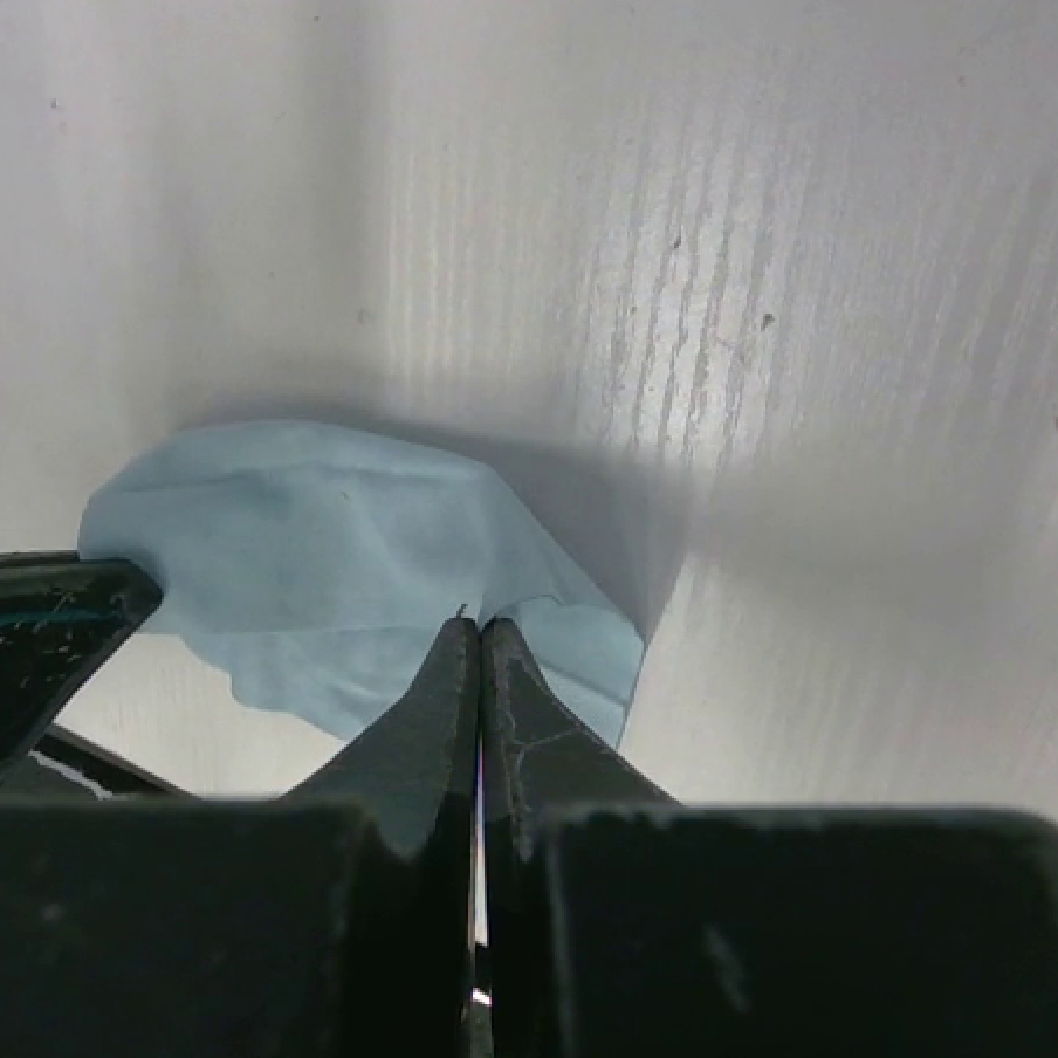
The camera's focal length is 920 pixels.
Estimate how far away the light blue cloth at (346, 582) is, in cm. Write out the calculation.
Real size ≈ 12.7 cm
Edges: (86, 520), (639, 653)
Size in the image = sqrt((639 - 86)^2 + (653 - 520)^2) = 569 px
Distance from the camera = focal length * real size / size in the image = 920 * 12.7 / 569 = 20.5 cm
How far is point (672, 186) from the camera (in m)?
0.15
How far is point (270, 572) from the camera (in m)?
0.20
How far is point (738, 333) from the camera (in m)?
0.16
